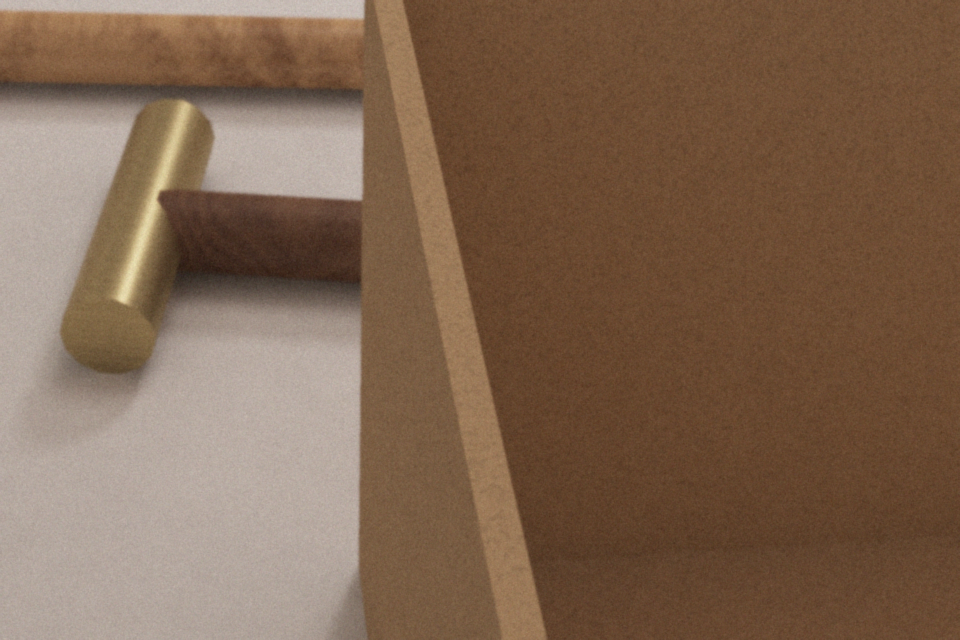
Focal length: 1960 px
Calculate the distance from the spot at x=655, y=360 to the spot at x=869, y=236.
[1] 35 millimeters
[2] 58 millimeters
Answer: 2
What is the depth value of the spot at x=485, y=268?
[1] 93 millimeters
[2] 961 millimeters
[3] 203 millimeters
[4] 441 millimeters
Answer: 4
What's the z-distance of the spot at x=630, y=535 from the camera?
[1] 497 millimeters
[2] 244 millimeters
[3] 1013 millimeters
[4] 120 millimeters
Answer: 1
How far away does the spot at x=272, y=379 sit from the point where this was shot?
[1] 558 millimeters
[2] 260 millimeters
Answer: 1
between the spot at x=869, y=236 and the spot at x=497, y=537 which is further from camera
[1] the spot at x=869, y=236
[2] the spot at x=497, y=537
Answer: 1
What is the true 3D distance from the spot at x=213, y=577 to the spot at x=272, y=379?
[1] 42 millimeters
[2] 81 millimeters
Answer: 2
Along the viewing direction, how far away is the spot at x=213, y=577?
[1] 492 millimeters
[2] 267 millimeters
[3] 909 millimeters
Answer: 1
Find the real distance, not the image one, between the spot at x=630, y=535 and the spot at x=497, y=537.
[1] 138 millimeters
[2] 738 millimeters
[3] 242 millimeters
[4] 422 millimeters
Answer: 3
